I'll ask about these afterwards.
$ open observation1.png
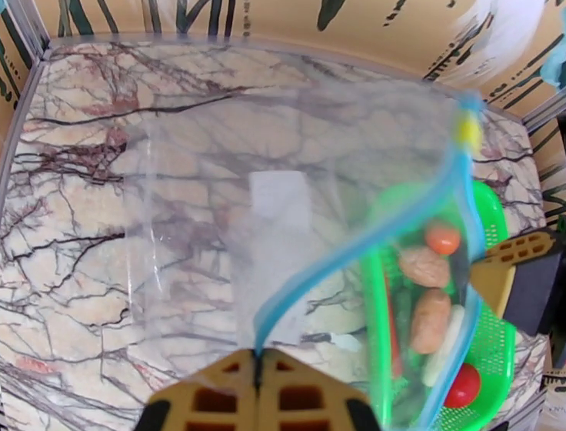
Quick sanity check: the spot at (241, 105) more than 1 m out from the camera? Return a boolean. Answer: false
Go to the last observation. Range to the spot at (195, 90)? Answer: 0.438 m
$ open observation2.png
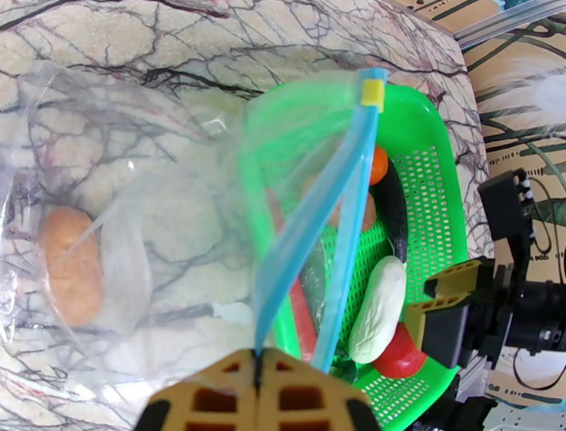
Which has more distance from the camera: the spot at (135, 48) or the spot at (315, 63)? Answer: the spot at (315, 63)
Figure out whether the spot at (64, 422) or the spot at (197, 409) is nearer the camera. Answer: the spot at (197, 409)
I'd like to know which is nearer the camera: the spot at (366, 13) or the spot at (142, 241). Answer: the spot at (142, 241)
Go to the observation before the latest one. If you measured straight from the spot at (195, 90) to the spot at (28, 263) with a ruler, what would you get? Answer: 0.349 m
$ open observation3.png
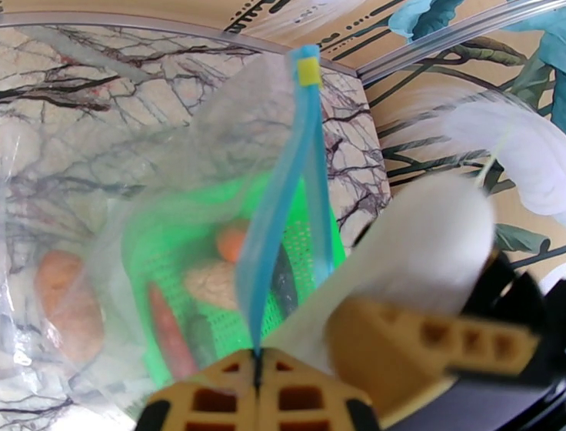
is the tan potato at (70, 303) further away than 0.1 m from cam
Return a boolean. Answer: true
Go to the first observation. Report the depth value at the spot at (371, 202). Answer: 0.452 m
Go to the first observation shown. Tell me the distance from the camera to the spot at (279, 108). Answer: 0.459 m
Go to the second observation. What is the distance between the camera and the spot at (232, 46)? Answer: 0.315 m
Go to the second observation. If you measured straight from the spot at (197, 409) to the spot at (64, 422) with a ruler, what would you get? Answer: 0.293 m
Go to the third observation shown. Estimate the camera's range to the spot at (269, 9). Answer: 0.437 m
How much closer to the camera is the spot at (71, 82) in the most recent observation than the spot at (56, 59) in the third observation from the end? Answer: 0.115 m
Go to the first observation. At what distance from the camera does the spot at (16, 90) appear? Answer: 0.352 m
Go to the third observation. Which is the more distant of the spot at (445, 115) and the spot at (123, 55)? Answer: the spot at (445, 115)
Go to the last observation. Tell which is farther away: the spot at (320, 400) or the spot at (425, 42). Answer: the spot at (425, 42)
